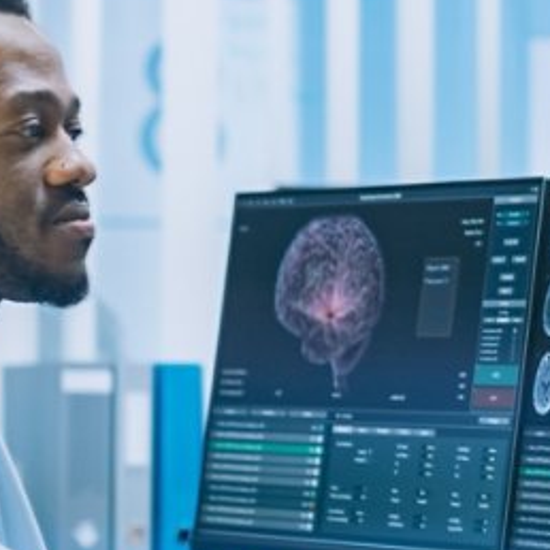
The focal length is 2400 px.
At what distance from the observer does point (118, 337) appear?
13.5 feet

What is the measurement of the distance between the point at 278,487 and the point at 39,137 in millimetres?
462

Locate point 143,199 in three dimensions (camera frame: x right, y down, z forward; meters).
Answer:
(-0.22, -0.13, 4.12)

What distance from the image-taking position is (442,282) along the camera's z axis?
230 cm

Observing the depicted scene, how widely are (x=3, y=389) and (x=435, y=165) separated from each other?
886 millimetres

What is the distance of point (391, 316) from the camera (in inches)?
91.3

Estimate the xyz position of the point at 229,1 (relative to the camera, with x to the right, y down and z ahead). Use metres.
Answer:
(-0.08, -0.47, 4.18)

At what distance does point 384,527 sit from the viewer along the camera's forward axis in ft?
7.40

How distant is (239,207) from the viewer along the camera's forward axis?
249 centimetres

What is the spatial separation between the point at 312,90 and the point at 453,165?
29cm

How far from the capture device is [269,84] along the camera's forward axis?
4.19 m

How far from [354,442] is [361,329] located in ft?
0.37

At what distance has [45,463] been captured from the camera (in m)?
3.77

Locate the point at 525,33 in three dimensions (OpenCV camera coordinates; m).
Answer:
(0.45, -0.43, 4.32)

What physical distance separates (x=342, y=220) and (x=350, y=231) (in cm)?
2

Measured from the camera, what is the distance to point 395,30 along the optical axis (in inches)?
168

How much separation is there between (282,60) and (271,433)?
6.20 ft

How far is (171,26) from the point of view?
13.6ft

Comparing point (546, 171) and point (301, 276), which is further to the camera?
point (546, 171)

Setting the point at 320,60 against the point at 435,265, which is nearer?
the point at 435,265
